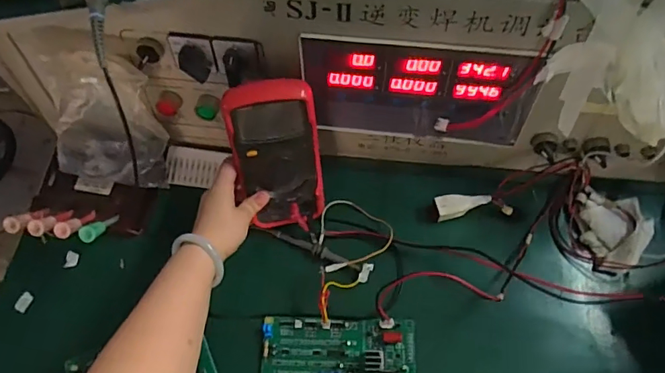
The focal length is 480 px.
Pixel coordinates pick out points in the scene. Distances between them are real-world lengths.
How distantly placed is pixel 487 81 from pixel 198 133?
0.378 metres

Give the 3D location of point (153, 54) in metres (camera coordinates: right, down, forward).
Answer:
(-0.198, -0.146, 0.532)

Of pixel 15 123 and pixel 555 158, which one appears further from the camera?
pixel 15 123

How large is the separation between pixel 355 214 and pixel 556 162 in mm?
250

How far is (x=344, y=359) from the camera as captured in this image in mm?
560

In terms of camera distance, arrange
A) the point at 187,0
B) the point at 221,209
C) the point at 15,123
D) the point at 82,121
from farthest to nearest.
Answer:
the point at 15,123
the point at 82,121
the point at 221,209
the point at 187,0

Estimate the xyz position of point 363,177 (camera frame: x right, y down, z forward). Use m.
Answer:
(0.043, -0.012, 0.658)

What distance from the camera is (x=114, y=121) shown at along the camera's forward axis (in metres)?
0.615

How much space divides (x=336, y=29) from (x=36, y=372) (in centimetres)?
54.9

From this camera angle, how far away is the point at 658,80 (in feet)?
1.426

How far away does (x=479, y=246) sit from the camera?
23.61 inches

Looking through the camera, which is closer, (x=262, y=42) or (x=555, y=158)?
(x=262, y=42)

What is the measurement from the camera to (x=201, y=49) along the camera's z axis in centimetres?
52.5

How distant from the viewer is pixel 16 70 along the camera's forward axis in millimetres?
588

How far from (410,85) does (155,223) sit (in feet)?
1.287

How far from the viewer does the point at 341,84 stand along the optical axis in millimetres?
544

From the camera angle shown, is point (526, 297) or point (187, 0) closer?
point (187, 0)

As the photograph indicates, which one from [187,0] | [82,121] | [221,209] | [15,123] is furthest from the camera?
[15,123]

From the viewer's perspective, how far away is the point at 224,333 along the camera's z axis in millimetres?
565

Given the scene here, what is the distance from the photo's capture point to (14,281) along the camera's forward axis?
607 millimetres

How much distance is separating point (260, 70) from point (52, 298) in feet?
1.299

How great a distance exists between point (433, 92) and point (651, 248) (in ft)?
1.164

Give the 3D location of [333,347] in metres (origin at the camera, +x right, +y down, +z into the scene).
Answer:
(0.001, 0.190, 0.567)
